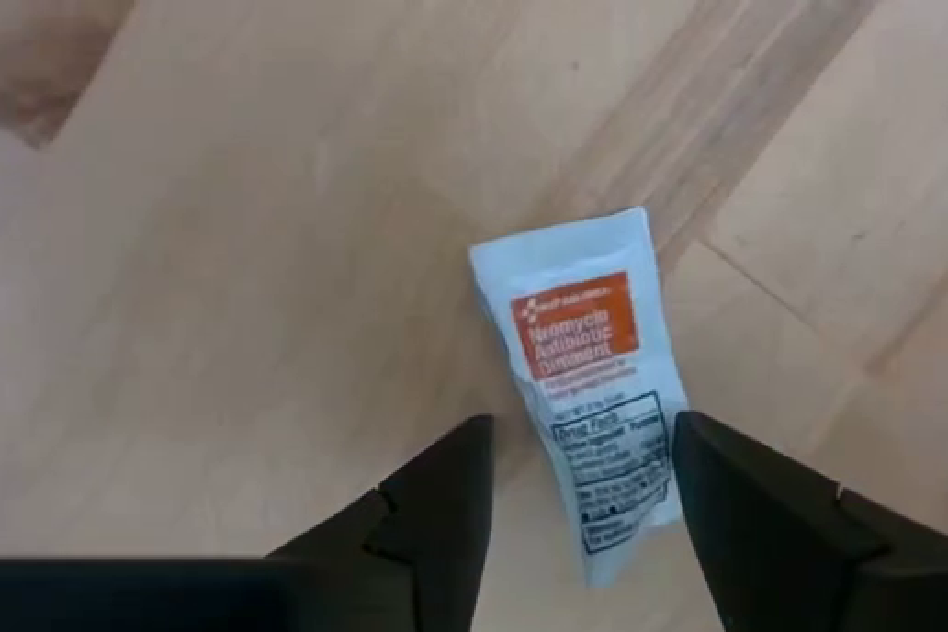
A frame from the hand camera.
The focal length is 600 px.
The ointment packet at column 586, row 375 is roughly 28 millimeters across.
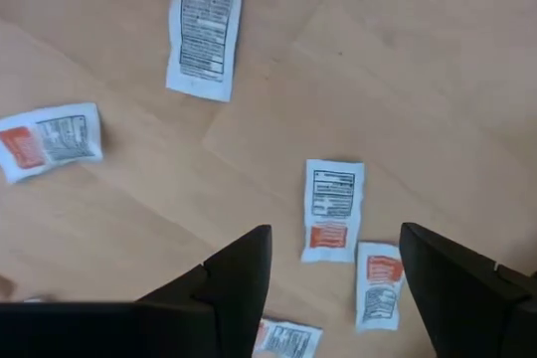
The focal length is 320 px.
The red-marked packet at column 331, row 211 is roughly 31 millimeters across.
